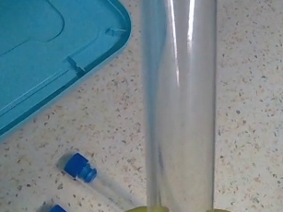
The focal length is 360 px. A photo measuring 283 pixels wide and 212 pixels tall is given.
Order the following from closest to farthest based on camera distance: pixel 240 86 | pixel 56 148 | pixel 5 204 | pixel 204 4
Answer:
pixel 204 4 < pixel 5 204 < pixel 56 148 < pixel 240 86

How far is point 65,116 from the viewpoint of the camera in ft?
0.93

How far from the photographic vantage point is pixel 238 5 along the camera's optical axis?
1.205 ft

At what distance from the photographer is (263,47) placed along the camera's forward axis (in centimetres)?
34.9

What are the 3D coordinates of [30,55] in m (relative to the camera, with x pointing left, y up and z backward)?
(0.087, 0.040, -0.292)

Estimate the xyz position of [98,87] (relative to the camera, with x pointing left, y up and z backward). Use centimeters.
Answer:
(3.5, 1.6, -29.8)

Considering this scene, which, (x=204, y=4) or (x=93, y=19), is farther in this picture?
(x=93, y=19)

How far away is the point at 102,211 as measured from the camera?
258mm

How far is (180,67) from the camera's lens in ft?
0.20

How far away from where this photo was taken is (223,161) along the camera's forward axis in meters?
0.29

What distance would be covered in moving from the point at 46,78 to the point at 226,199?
0.17 meters

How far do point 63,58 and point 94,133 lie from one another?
68 mm

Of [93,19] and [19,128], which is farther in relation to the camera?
[93,19]

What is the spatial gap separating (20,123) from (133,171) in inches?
3.44

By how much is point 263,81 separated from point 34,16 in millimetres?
212

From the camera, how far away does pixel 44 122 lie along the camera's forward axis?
278 mm

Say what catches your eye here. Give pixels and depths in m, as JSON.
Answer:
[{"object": "blue cap", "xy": [79, 167], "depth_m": 0.258}]

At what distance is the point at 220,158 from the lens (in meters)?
0.29
